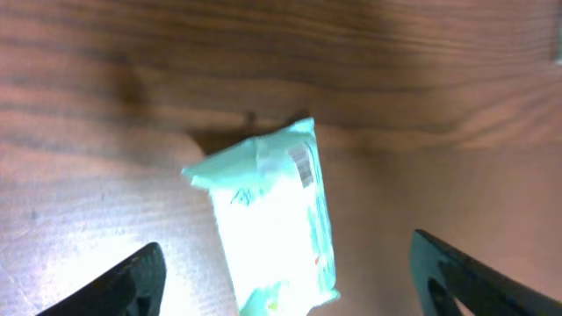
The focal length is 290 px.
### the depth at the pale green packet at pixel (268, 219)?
Estimated at 0.147 m.

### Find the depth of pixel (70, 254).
0.145 m.

